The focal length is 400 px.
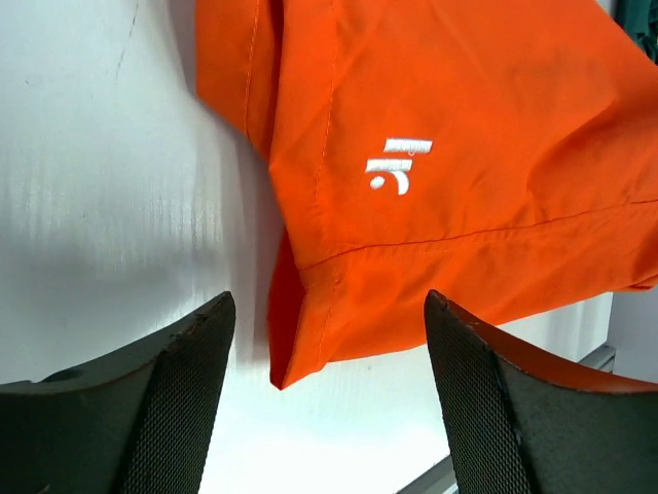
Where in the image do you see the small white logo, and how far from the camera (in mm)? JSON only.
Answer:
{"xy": [398, 165], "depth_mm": 189}

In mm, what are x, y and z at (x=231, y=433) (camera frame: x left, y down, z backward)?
(45, 82, -178)

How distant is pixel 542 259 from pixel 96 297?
0.27 meters

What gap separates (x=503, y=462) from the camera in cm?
8.0

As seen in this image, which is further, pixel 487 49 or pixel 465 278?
pixel 465 278

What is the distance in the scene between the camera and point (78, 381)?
6.8 cm

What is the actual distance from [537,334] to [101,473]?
46.2 centimetres

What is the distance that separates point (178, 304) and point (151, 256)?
2.1cm

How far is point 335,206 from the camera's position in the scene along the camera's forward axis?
0.17 m

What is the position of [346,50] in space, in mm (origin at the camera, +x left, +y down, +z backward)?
(-6, -79, -159)

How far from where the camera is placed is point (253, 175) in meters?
0.17

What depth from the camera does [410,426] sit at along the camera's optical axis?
28.2 centimetres

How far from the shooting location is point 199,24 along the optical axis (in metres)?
0.13

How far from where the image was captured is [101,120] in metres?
0.13

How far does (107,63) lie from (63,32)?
1.3cm

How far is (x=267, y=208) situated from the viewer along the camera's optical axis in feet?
0.58

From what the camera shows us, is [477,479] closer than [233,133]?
Yes

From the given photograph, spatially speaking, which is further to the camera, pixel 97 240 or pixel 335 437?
pixel 335 437
